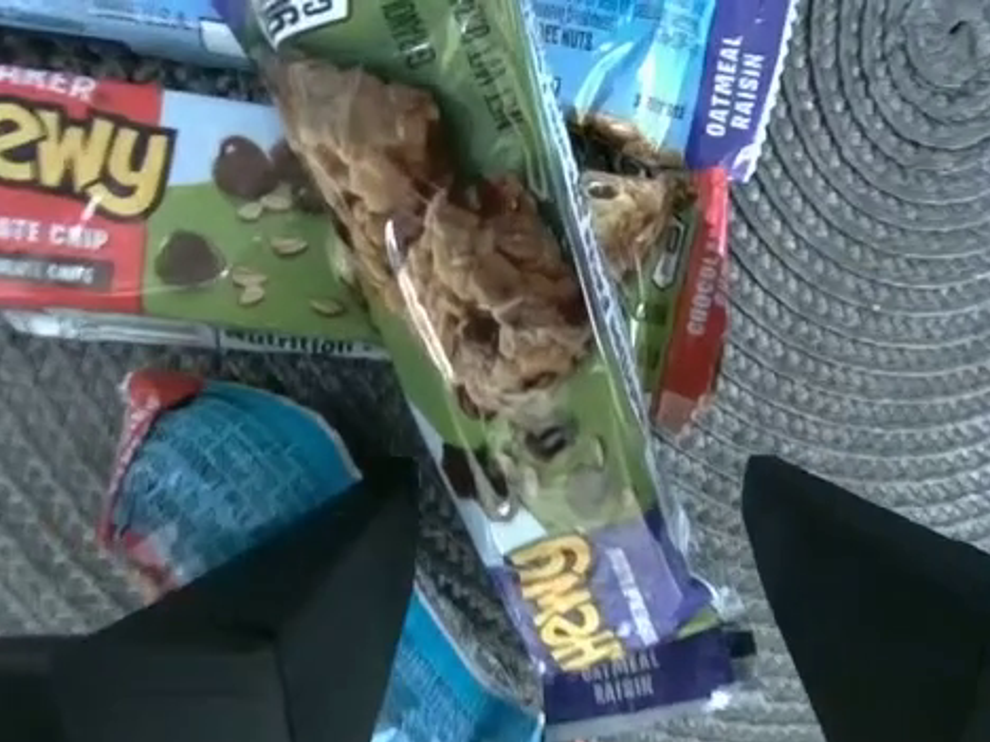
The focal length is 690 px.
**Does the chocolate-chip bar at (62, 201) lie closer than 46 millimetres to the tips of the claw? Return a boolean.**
False

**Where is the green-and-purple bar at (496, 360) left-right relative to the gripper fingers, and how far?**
Left 0.6 inches.

